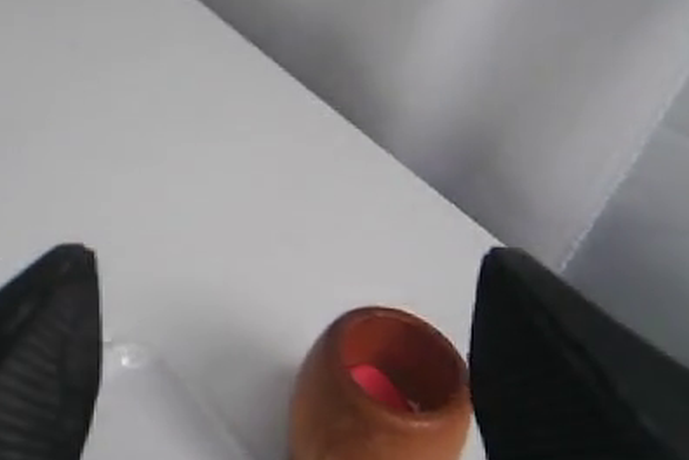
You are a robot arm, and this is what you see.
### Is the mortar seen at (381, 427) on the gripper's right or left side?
right

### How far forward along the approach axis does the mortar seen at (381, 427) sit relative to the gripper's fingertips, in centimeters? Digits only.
26.7

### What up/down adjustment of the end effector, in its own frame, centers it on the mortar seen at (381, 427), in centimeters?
down 24.2

